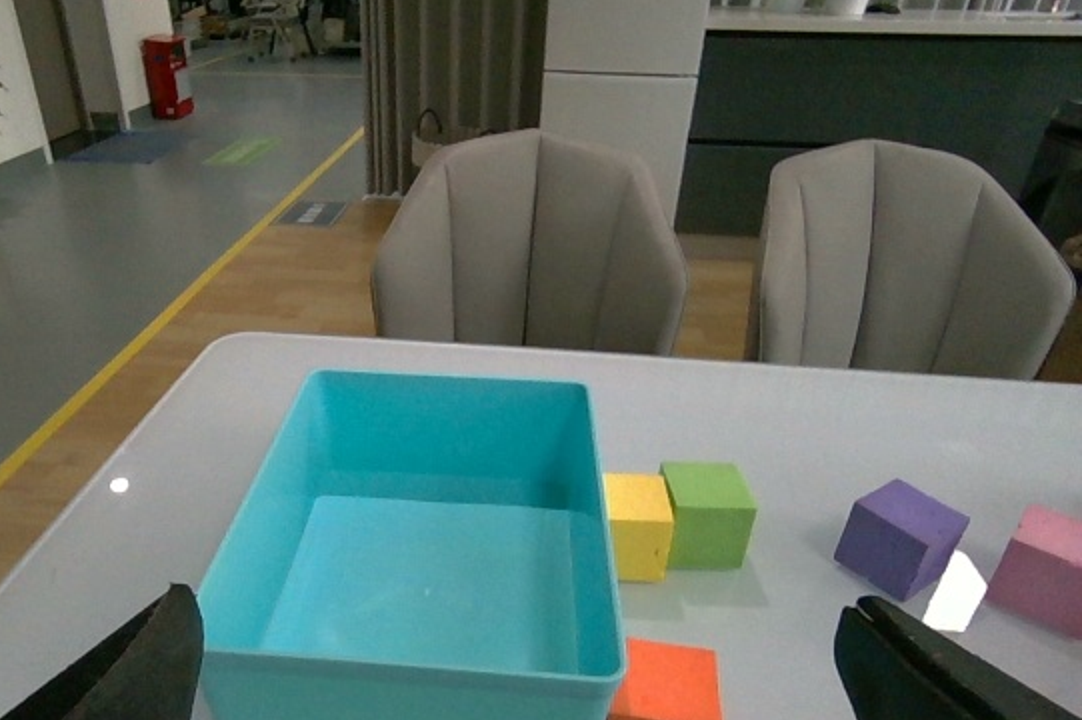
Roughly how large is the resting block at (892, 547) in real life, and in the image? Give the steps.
Physical span ≈ 7.7 cm
Edge pixels: (872, 583), (923, 495)
Span in pixels = sqrt((923 - 872)^2 + (583 - 495)^2) = 102 px
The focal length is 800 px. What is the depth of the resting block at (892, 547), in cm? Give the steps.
Depth = focal length * physical span / span in pixels = 800 * 7.7 / 102 = 60.4 cm
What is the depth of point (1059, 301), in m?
0.950
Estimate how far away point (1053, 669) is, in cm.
53.8
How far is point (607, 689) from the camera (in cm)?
40.2
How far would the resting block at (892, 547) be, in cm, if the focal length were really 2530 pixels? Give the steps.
Depth = focal length * physical span / span in pixels = 2530 * 7.7 / 102 = 191.0 cm
